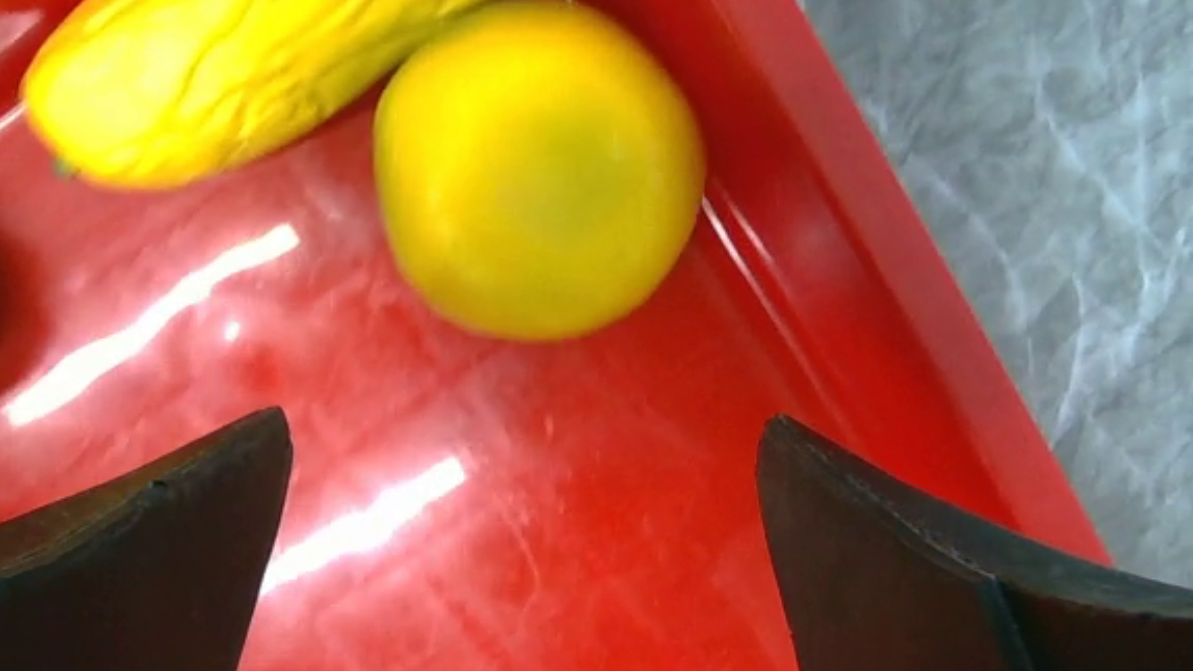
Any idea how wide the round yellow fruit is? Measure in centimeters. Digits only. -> 6.9
